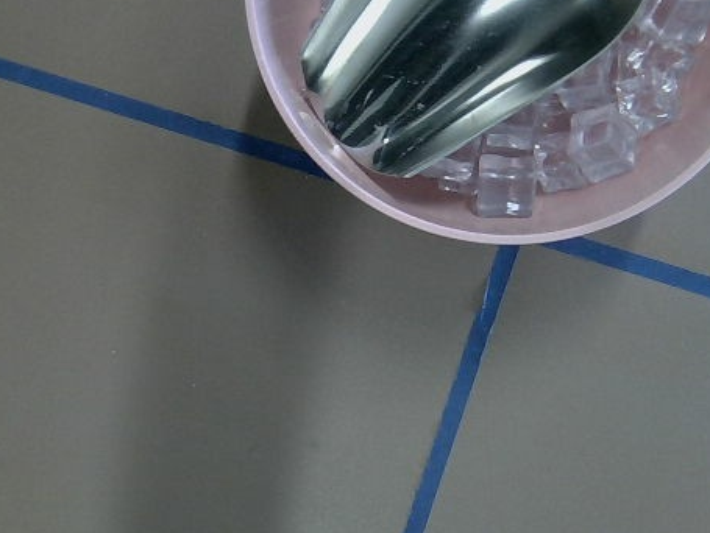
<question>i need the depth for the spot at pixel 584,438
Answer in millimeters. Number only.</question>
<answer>373</answer>
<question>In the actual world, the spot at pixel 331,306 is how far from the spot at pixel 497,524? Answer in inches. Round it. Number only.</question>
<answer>6</answer>
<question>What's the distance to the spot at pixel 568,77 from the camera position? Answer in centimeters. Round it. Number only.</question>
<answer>29</answer>
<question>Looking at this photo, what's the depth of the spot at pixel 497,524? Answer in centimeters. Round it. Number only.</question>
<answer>38</answer>
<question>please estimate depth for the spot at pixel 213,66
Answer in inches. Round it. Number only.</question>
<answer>15</answer>
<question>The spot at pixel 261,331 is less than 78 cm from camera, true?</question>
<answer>yes</answer>
